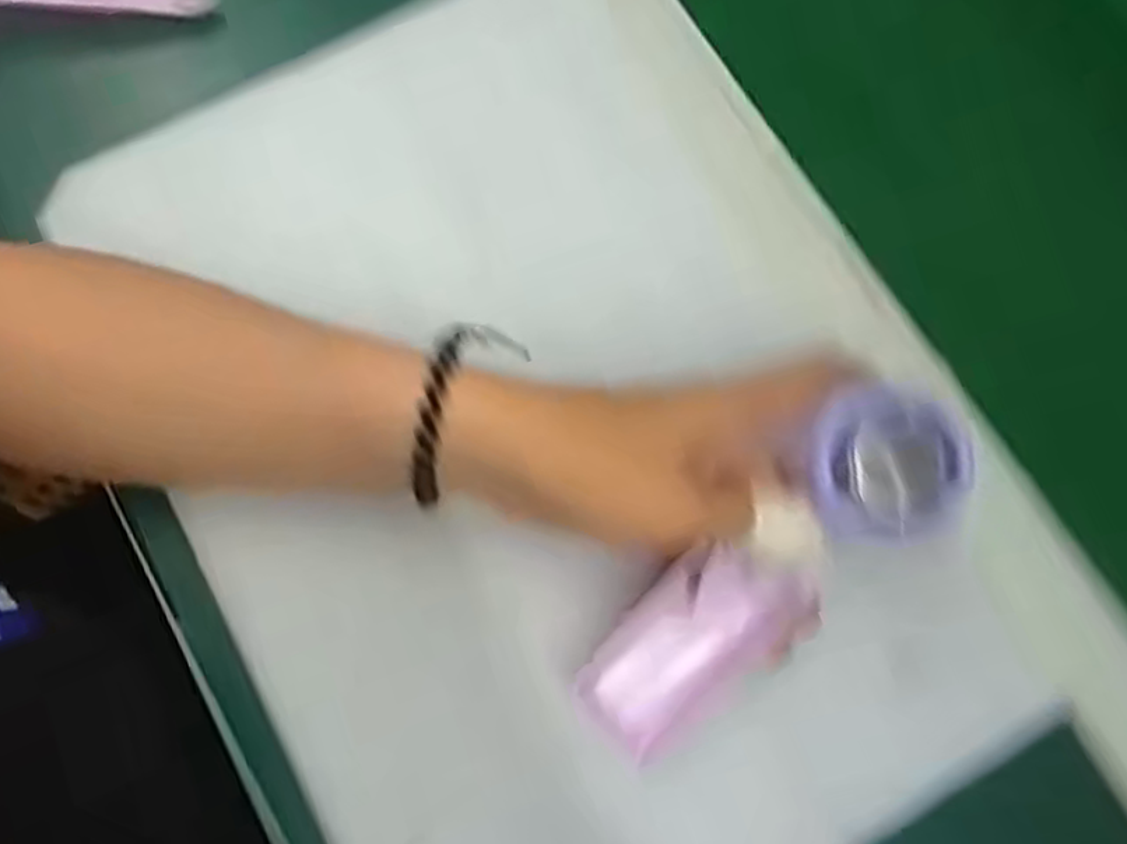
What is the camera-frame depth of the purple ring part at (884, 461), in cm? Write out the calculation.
Edges: (795, 460), (974, 460)
Actual size across the view ≈ 6.3 cm
Size in the image = 974 - 795 = 179 px
Focal length ≈ 960 px
Distance from the camera = focal length × actual size / size in the image = 960 × 6.3 / 179 = 33.8 cm
